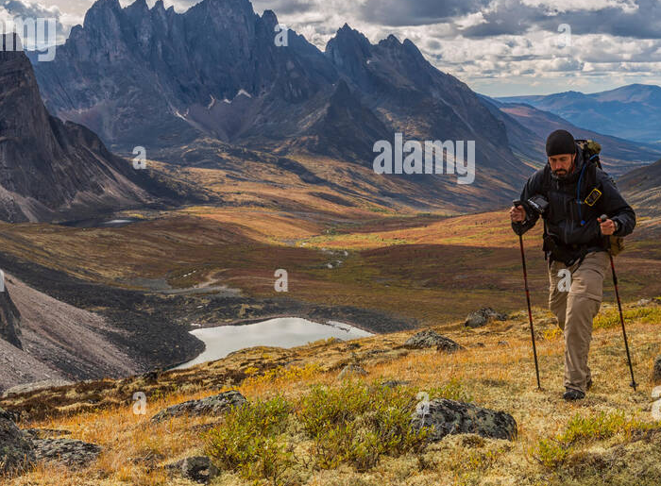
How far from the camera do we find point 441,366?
749 inches

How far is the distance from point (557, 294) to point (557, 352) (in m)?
5.54

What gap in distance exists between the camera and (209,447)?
10513 mm

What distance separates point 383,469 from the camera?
939 cm

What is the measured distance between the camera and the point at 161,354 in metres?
79.4

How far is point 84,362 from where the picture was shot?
70985 millimetres

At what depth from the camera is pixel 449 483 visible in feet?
27.8

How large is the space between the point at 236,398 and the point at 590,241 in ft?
27.0

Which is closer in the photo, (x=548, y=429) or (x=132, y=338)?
(x=548, y=429)

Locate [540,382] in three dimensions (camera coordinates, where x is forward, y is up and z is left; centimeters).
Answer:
(1470, -296, -446)

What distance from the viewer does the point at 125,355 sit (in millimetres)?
77179

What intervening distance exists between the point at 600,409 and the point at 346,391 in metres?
4.36

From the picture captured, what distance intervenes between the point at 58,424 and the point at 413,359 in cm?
1017

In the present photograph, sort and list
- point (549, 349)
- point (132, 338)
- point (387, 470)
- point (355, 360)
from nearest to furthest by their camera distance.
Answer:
point (387, 470) < point (549, 349) < point (355, 360) < point (132, 338)

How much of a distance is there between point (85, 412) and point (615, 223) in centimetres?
2118

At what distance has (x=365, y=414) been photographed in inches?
447

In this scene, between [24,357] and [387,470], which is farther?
[24,357]

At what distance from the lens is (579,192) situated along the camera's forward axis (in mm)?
12754

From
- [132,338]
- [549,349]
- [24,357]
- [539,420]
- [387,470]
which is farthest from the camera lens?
[132,338]

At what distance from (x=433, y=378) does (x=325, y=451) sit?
6752 millimetres

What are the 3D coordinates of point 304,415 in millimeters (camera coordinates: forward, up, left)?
(11666, -2759, 371)

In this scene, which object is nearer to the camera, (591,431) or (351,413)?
(591,431)

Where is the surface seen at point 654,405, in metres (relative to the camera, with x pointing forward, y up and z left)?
(11.72, -2.81, -5.58)
